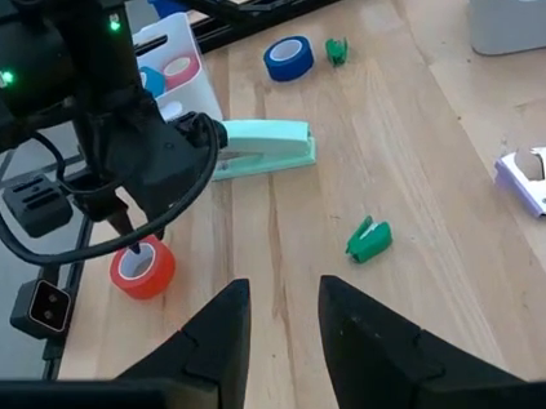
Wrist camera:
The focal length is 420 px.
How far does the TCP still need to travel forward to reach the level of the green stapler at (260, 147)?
0.329 m more.
